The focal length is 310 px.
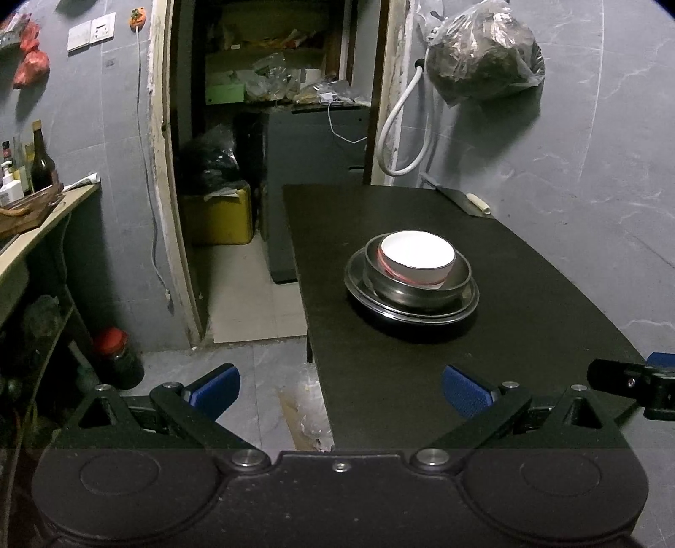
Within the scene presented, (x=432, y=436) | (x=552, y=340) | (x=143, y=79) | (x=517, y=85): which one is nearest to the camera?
(x=432, y=436)

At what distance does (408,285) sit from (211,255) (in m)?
1.761

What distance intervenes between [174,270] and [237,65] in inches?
60.75

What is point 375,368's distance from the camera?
305mm

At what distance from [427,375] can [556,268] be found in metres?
0.429

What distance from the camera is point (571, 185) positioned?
1.516ft

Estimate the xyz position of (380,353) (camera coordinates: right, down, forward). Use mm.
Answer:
(38, 65, 321)

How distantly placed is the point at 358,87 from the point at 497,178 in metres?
1.171

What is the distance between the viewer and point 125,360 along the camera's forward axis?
985 mm

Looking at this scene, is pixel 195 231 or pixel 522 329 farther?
pixel 195 231

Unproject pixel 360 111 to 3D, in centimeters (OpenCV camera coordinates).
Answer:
(7.6, -79.2, 123.1)

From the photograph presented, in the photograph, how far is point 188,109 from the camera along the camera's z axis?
1.641m

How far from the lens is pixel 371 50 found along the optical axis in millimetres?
1243

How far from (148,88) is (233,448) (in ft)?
3.389

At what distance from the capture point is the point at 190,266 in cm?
114.2

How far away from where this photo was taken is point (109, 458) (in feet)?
0.150

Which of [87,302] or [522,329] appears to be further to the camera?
[87,302]

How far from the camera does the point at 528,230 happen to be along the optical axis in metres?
0.595

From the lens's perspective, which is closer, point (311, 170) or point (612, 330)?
point (612, 330)

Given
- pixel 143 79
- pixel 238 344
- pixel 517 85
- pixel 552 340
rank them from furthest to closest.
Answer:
1. pixel 238 344
2. pixel 143 79
3. pixel 517 85
4. pixel 552 340

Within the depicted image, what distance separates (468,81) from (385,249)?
0.486 metres

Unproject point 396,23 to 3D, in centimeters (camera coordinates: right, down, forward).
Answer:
(17.0, -85.7, 73.0)

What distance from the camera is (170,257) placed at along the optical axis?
3.288 feet
